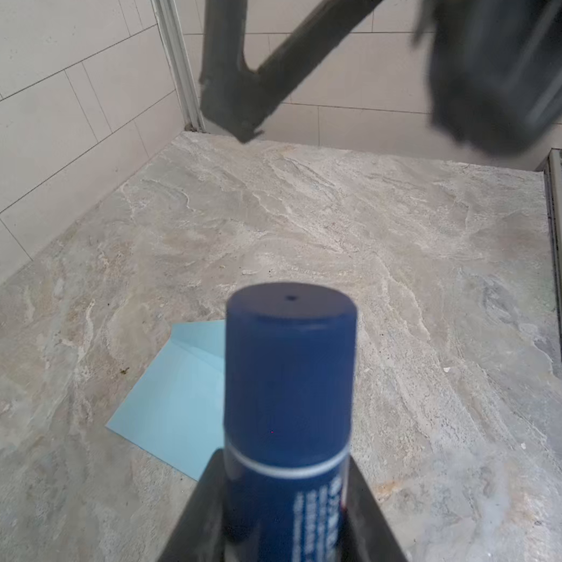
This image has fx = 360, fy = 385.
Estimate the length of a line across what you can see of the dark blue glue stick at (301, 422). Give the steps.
True size: about 2.3 cm
Opposite edges: (224, 421), (351, 424)
Size in the image = sqrt((351 - 224)^2 + (424 - 421)^2) = 127 px
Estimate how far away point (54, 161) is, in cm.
60.9
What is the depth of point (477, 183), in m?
0.577
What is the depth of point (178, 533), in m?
0.067
